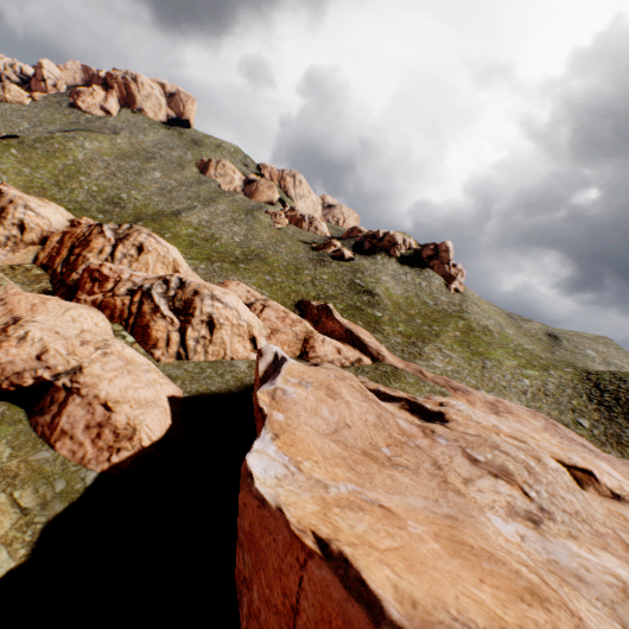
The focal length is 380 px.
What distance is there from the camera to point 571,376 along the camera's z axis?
5172cm

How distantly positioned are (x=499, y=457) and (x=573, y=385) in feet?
122

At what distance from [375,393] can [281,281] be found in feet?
107

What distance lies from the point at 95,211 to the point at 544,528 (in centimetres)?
7448

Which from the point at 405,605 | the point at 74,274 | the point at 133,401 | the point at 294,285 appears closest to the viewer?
the point at 405,605

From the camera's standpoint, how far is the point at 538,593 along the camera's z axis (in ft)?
33.9

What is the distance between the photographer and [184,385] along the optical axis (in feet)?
98.0

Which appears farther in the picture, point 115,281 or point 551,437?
point 115,281

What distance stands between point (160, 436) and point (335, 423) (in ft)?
34.6

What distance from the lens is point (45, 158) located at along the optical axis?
73.2m

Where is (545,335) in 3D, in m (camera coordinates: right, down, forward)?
(47.13, 4.40, 80.86)

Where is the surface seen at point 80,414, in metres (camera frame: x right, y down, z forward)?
(-14.06, 6.02, 21.73)

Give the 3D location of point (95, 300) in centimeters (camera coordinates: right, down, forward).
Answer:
(-2054, -126, 3444)

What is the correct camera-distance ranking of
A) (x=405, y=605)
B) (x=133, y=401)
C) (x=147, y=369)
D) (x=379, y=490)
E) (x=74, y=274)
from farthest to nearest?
1. (x=74, y=274)
2. (x=147, y=369)
3. (x=133, y=401)
4. (x=379, y=490)
5. (x=405, y=605)

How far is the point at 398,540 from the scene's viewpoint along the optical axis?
1100 cm

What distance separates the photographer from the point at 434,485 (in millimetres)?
17139

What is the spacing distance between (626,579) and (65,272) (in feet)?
160

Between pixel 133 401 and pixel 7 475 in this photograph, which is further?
pixel 133 401

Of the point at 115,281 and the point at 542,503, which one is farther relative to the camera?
the point at 115,281

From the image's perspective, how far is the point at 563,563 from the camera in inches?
565

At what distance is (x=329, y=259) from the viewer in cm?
7541

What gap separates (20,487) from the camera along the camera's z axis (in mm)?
17814

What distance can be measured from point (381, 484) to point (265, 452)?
5.17 meters
